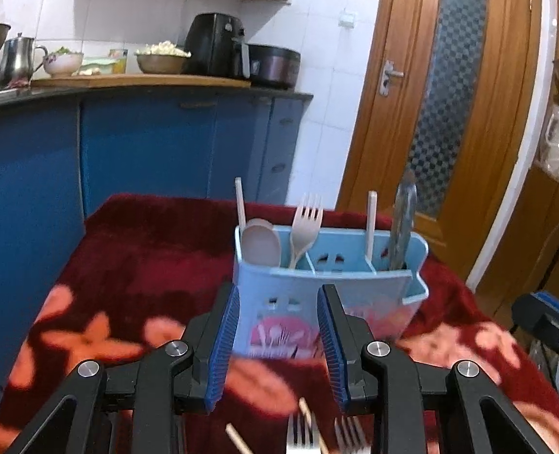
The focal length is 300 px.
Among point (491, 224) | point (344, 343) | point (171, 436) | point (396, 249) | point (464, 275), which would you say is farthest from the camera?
point (464, 275)

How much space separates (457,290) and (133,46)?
4.321 ft

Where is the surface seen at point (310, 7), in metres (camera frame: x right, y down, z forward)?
(0.163, -1.164, 1.280)

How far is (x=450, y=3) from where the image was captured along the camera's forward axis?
0.989 meters

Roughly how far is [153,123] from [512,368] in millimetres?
832

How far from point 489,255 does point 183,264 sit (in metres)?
1.557

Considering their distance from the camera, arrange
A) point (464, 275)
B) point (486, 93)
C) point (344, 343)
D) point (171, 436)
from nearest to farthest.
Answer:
point (171, 436), point (344, 343), point (486, 93), point (464, 275)

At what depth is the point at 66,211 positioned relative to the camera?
507 millimetres

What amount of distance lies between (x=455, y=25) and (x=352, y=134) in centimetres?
82.4

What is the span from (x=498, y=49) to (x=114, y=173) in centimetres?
165.5

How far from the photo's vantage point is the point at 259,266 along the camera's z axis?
0.703 feet

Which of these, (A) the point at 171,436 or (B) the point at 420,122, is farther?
(B) the point at 420,122

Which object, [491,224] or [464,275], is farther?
[464,275]

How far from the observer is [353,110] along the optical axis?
1.424 metres

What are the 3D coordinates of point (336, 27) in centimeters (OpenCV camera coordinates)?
(29.3, -102.2, 128.0)

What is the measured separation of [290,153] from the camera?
5.143 ft

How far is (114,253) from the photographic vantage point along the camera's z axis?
1.123 feet

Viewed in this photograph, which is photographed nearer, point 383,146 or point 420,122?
point 420,122

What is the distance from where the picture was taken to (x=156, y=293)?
304 mm

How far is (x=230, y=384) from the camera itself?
224mm

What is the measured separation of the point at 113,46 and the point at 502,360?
138.7 cm

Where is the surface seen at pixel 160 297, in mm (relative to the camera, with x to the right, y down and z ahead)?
(-128, 78, 302)

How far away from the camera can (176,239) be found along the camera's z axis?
405 mm
